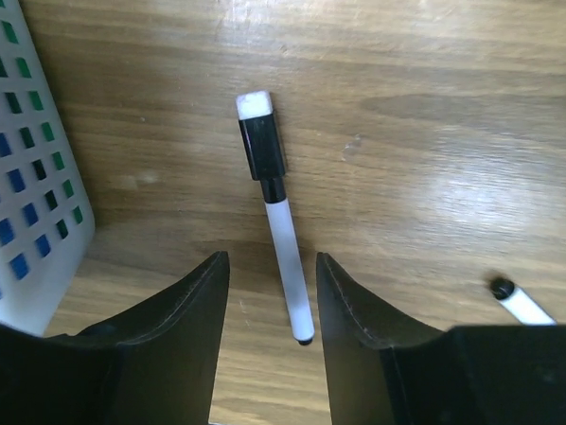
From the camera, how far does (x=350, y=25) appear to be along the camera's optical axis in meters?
0.127

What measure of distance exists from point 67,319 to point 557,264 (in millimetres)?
229

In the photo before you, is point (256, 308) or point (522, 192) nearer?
point (522, 192)

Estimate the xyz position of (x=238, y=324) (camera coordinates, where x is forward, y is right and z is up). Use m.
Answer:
(0.178, -0.022, -0.054)

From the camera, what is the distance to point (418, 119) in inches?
5.33

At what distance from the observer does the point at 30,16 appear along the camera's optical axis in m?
0.137

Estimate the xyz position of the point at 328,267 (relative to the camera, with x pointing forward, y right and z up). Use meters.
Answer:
(0.123, 0.015, -0.018)

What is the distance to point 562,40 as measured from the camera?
0.399 feet

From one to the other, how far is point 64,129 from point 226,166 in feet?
0.224

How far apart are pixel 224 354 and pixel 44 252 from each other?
0.103 meters

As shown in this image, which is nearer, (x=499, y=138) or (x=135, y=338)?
(x=135, y=338)

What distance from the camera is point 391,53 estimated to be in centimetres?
12.9

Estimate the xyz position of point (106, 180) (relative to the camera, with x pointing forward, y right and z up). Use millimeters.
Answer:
(158, -75, 14)

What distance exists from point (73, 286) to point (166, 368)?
0.445 ft

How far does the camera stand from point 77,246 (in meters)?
0.137

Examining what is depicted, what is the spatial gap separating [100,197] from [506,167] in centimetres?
16.6

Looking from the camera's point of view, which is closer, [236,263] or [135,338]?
[135,338]

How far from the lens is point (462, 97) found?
0.430ft

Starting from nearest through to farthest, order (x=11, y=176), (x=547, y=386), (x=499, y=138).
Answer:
(x=547, y=386) < (x=11, y=176) < (x=499, y=138)

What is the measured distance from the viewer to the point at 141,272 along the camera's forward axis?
17.3cm

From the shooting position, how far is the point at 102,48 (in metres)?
0.138

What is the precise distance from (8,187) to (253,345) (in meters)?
0.124

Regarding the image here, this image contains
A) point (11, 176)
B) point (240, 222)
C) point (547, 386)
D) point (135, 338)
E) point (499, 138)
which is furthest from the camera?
point (240, 222)
